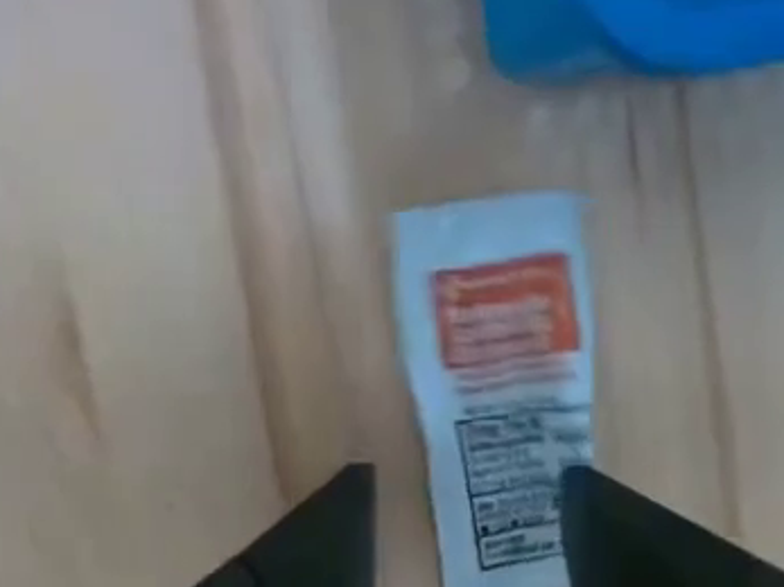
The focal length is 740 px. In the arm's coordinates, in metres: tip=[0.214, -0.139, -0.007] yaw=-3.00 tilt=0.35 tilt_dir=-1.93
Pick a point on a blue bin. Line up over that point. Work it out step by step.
Blue bin: at (588, 16)
Going straight down, the gripper lands at: (459, 484)
Offset right in the image: about -0.002 m
Offset up in the image: about 0.051 m
Image right, in the arm's axes = (cos(yaw), sin(yaw)) = (cos(-3.00), sin(-3.00)) = (-0.990, -0.141)
Image up, in the arm's axes = (-sin(yaw), cos(yaw)) = (0.141, -0.990)
Move = offset right * image right + offset up * image up = -0.002 * (-0.990, -0.141) + 0.051 * (0.141, -0.990) = (0.009, -0.050) m
New position = tip + move = (0.214, -0.139) + (0.009, -0.050) = (0.223, -0.189) m
Distance to move = sqrt(0.009^2 + (-0.050)^2) = 0.051 m
Already lined up (within 0.02 m)? 0.051 >= 0.02, so no
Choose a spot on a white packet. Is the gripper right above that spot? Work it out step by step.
White packet: at (493, 290)
Going straight down, the gripper lands at: (459, 484)
Offset right in the image: about 0.005 m
Offset up in the image: about 0.030 m
Image right, in the arm's axes = (cos(yaw), sin(yaw)) = (cos(-3.00), sin(-3.00)) = (-0.990, -0.141)
Image up, in the arm's axes = (-sin(yaw), cos(yaw)) = (0.141, -0.990)
Move = offset right * image right + offset up * image up = 0.005 * (-0.990, -0.141) + 0.030 * (0.141, -0.990) = (-0.001, -0.030) m
New position = tip + move = (0.214, -0.139) + (-0.001, -0.030) = (0.213, -0.169) m
Distance to move = sqrt((-0.001)^2 + (-0.030)^2) = 0.030 m
Lined up (within 0.02 m)? 0.030 >= 0.02, so no
